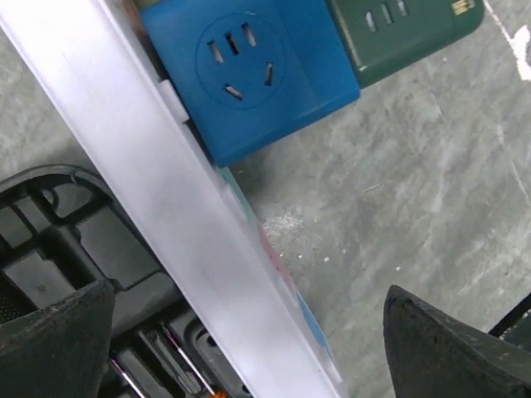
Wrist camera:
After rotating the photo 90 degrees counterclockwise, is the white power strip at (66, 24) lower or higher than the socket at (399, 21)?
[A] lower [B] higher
A
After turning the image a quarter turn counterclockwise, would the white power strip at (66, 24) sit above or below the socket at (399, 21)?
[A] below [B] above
A
